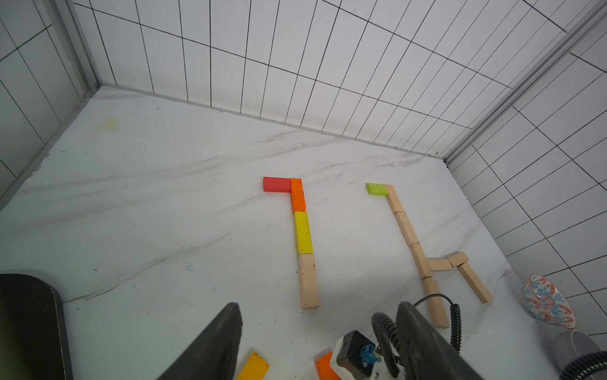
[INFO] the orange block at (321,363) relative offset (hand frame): Right 0.010 m / down 0.270 m / forward 0.113 m.
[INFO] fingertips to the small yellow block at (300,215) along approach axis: 0.319 m.
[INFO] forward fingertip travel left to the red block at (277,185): 0.369 m.
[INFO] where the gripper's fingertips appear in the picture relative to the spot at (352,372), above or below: Above.
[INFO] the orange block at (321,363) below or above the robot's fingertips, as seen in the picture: Below.
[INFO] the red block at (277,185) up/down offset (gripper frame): Down 0.118 m.
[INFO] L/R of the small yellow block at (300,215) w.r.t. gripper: Left.
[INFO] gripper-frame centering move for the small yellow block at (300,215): Left 0.028 m / down 0.160 m.
